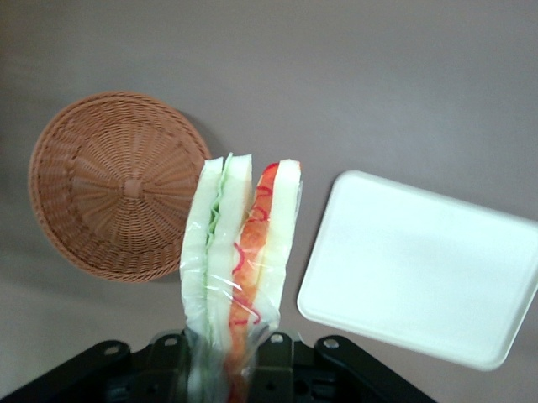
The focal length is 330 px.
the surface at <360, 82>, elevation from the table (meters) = 0.000
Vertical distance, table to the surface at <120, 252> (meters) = 0.016
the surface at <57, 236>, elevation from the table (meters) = 0.051
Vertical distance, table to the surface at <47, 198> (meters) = 0.042
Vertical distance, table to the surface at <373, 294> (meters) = 0.000
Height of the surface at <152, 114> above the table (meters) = 0.035
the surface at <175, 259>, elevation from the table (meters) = 0.047
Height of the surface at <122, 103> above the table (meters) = 0.042
